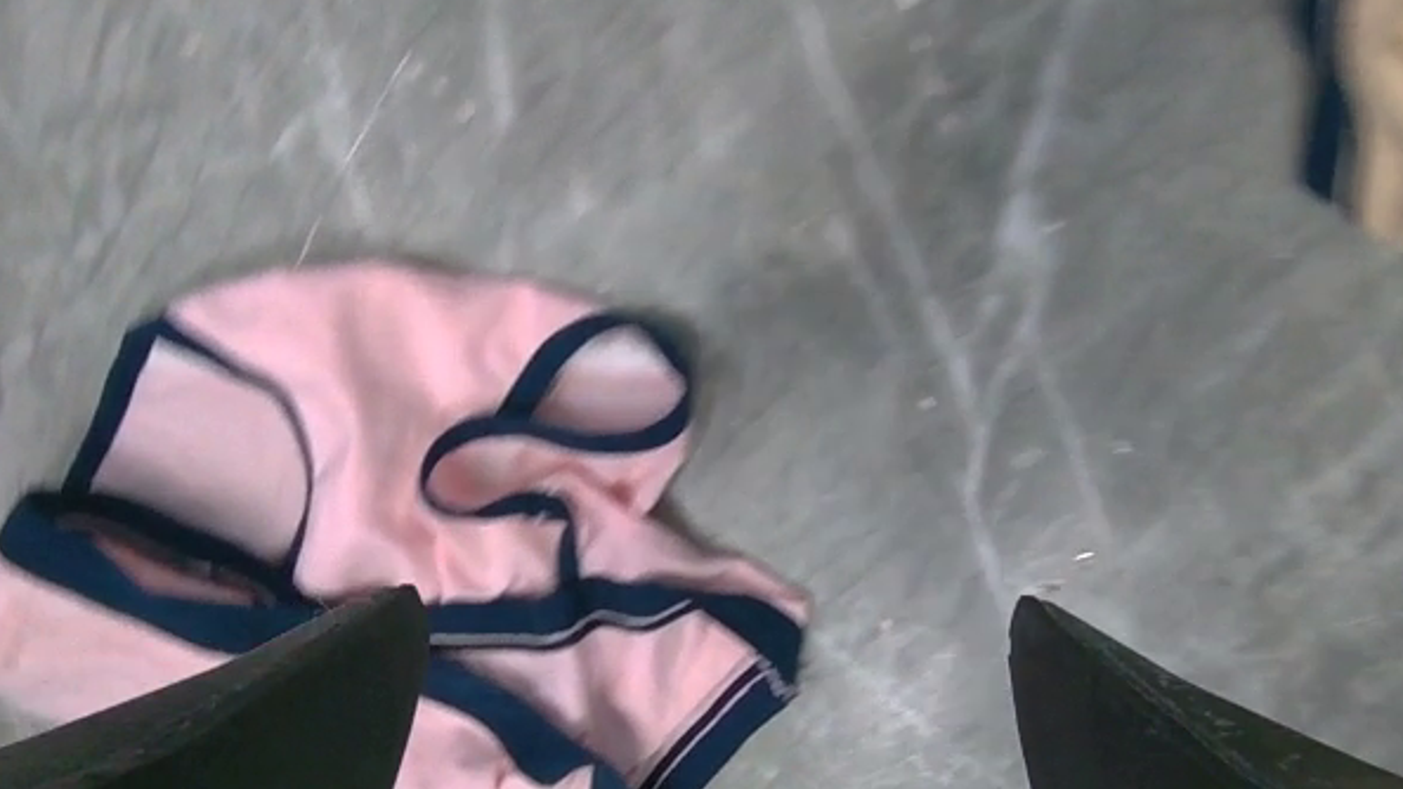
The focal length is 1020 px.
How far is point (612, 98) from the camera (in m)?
0.25
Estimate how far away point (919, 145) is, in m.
0.24
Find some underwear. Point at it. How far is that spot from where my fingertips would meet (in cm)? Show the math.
Where the fingertips would meet: at (713, 617), depth ≈ 14.9 cm
Underwear: at (379, 426), depth ≈ 26.7 cm
Forward = object depth - fingertip depth = 26.7 - 14.9 = 11.8 cm
Right of the fingertips ≈ -9.3 cm
Down from the fingertips ≈ -3.6 cm
Distance = √(forward² + right² + down²) = √(11.8² + (-9.3)² + (-3.6)²) = 15.4 cm
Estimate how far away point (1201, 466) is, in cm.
25.6
